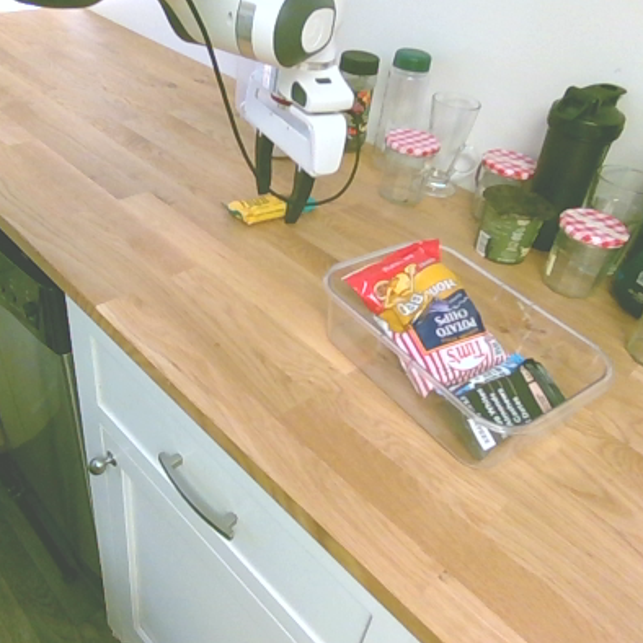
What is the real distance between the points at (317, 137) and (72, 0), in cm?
45.8
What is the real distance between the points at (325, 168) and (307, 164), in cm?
2.4
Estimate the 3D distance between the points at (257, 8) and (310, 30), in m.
0.061
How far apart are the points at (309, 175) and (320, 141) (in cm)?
7.5
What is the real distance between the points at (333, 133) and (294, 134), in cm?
6.3
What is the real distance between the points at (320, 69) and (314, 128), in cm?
7.4
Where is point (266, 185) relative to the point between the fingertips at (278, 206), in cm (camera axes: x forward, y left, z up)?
1.7, 1.7, 3.4
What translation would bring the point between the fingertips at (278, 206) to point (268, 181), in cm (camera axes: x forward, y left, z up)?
1.5, 1.4, 3.8
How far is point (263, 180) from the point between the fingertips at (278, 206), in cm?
4.6
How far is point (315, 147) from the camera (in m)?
0.764
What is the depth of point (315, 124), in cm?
75.1
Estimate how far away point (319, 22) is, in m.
0.673
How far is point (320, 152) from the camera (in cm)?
76.8
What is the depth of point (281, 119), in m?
0.828
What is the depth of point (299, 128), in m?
0.798
